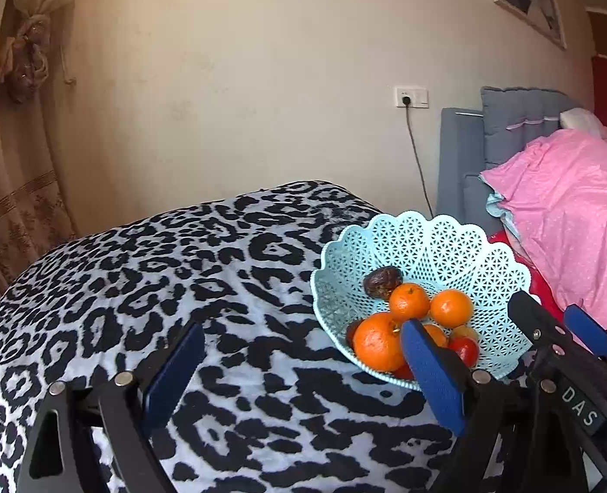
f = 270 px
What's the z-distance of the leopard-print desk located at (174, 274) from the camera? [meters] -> ~0.323 m
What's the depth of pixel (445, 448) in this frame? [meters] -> ~0.131 m
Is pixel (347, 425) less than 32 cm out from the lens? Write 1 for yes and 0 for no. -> 1
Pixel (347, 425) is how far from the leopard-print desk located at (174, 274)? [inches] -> ~10.8 in
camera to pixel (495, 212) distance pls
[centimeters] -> ~90.4 cm
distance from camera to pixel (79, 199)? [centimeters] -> ~83.8 cm
